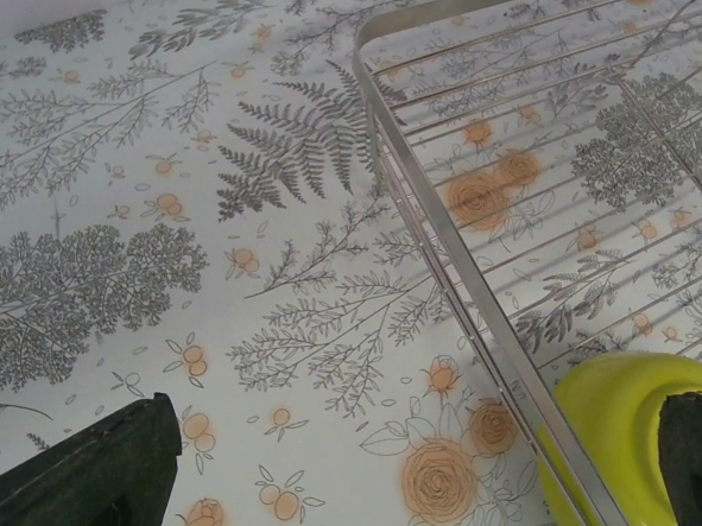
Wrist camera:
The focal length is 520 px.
What is the separation between the fingertips and the yellow-green bowl at pixel (615, 388)? Reply in plain English.
Answer:
The gap from the gripper tips to the yellow-green bowl at pixel (615, 388) is around 16.8 cm.
